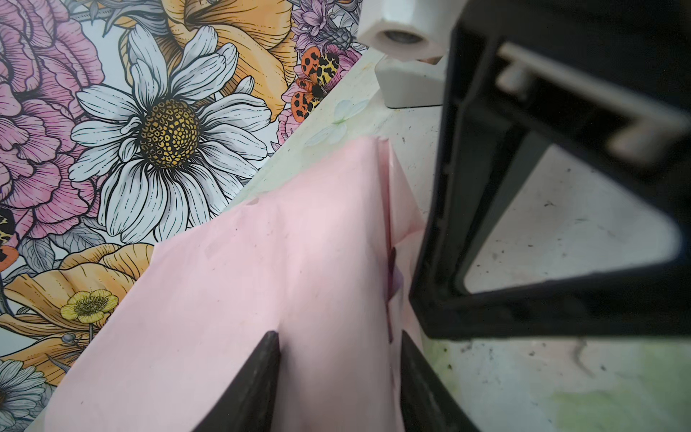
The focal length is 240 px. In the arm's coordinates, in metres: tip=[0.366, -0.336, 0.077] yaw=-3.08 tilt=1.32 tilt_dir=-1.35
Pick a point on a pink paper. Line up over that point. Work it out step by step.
Pink paper: pixel (289, 257)
Going straight down, the gripper lands at: (334, 348)
Offset right in the picture: about -0.014 m
Offset up in the picture: about 0.035 m
Picture right, in the arm's axes = (cos(yaw), sin(yaw)) = (cos(-3.08), sin(-3.08)) = (-0.998, -0.062)
Picture up, in the arm's axes = (-sin(yaw), cos(yaw)) = (0.062, -0.998)
Move = offset right * picture right + offset up * picture up = -0.014 * (-0.998, -0.062) + 0.035 * (0.062, -0.998) = (0.016, -0.034) m
Target = tip + move = (0.366, -0.336) + (0.016, -0.034) = (0.382, -0.370) m
Distance to move = sqrt(0.016^2 + (-0.034)^2) = 0.038 m
Lined up before moving (within 0.02 m)? 0.038 >= 0.02, so no
